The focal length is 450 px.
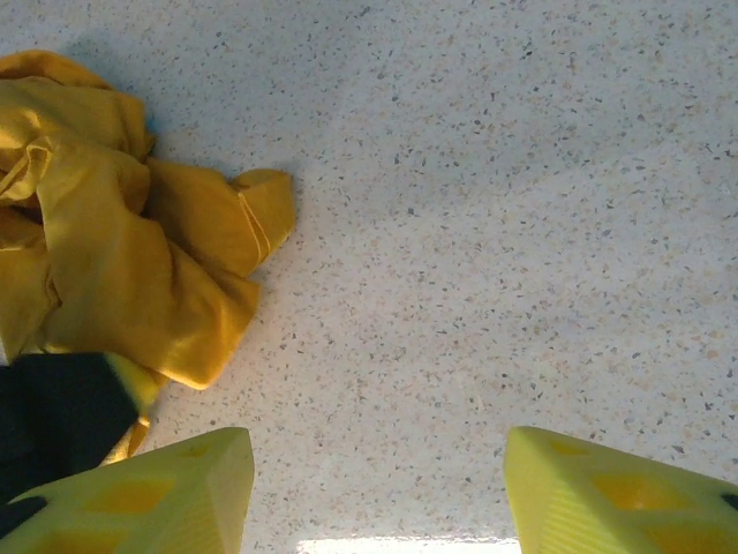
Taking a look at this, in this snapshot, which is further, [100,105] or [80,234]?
[100,105]

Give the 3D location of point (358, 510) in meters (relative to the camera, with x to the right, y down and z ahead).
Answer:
(-0.007, 0.126, 0.248)

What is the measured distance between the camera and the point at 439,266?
24.2cm

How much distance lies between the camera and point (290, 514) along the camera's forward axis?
0.860 feet

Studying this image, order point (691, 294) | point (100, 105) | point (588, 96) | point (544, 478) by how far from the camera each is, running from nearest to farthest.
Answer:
1. point (544, 478)
2. point (691, 294)
3. point (588, 96)
4. point (100, 105)

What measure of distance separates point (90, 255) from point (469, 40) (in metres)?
0.24

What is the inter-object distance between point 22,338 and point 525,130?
0.999 feet

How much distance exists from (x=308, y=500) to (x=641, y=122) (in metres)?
0.27

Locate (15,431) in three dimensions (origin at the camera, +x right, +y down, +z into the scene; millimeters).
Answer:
(-123, 52, 154)

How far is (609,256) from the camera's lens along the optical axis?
214 millimetres

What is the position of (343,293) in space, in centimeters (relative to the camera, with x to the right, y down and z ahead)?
(-1.6, 0.7, 26.1)

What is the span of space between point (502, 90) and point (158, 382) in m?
0.24

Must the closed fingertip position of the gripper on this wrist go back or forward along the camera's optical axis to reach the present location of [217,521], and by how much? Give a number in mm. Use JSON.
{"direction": "back", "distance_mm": 18}

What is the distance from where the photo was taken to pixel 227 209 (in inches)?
10.41

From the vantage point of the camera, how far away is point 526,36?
23.5 centimetres

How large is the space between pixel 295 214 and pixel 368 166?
53 millimetres

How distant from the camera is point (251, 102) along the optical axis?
29.4 centimetres

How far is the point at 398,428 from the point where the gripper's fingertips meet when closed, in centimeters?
15.8

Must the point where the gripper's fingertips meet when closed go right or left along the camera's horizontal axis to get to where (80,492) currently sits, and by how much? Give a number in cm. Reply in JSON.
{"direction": "left", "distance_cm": 4.4}

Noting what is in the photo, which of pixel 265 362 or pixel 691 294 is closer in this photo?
pixel 691 294

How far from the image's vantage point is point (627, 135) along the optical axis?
0.705ft

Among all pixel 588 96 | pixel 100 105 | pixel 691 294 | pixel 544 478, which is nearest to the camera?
pixel 544 478

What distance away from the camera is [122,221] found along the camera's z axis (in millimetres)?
240

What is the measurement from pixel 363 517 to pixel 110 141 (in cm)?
27.4

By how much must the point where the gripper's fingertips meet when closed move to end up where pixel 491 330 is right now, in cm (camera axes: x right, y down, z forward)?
(6.0, -1.0, 13.8)

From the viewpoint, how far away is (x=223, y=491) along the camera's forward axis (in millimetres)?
78

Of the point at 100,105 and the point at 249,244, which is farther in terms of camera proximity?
the point at 100,105
